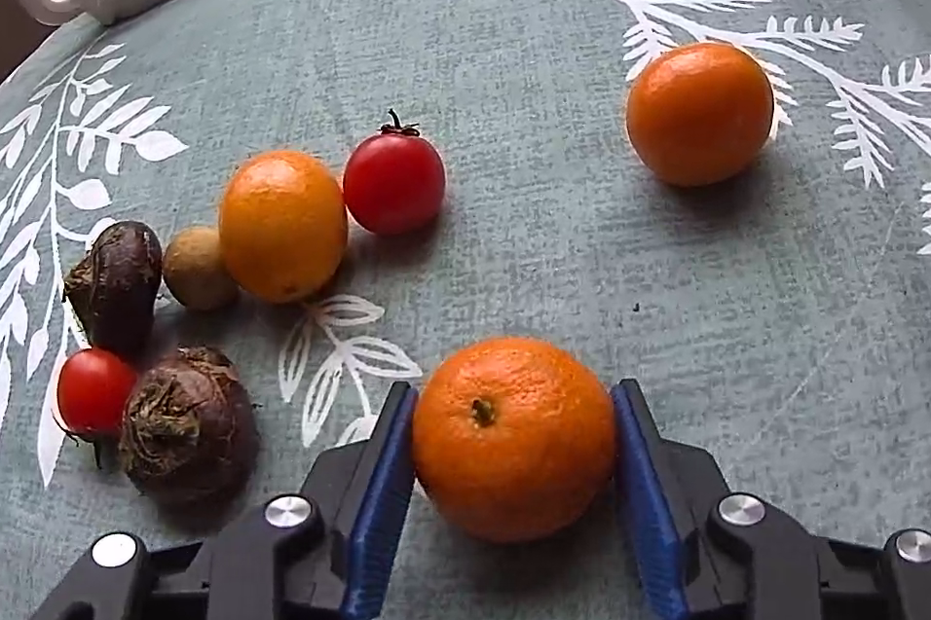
the tomato at [392, 179] measured width: 30mm
